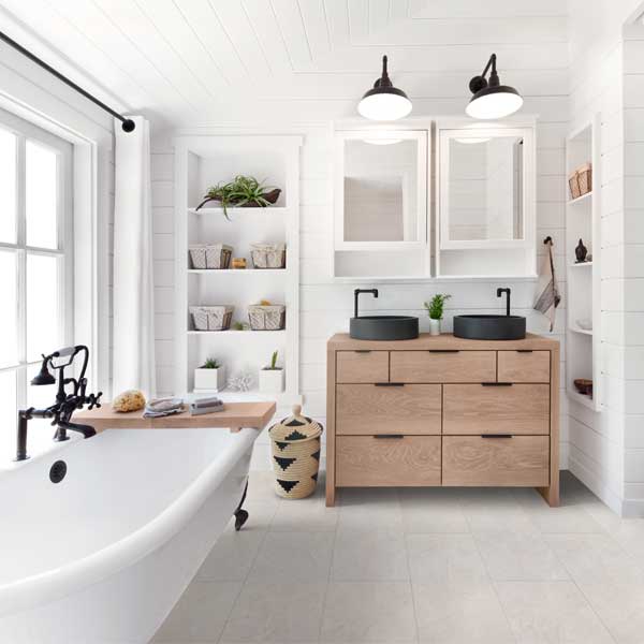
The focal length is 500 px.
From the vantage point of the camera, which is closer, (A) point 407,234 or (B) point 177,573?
(B) point 177,573

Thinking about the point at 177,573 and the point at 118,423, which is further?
the point at 118,423

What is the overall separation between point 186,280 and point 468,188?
1.79m

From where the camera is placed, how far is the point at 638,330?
2.49m

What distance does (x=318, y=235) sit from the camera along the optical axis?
318 cm

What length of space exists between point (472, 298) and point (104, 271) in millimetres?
2199

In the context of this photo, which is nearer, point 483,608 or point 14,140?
point 483,608

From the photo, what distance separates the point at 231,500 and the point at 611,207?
2331 mm

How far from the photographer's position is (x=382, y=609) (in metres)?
1.81

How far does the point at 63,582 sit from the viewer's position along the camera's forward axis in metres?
0.97

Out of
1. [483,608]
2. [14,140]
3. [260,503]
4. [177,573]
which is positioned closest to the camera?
[177,573]

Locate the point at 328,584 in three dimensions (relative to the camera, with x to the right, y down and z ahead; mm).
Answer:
(27, 1024, 1969)

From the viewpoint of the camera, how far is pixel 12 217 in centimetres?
225

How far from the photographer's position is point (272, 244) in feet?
10.6

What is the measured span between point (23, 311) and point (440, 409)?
2092 mm

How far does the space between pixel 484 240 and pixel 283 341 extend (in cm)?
139

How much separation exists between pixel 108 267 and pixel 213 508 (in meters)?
1.72

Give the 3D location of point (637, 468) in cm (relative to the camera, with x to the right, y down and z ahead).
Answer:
(157, 73, 252)

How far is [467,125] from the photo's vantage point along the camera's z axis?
2881mm

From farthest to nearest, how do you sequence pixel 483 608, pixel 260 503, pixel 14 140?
pixel 260 503, pixel 14 140, pixel 483 608

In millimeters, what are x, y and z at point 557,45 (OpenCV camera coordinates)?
(1438, -1687, 3080)

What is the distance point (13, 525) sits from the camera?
5.27ft

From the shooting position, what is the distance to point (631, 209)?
2479mm
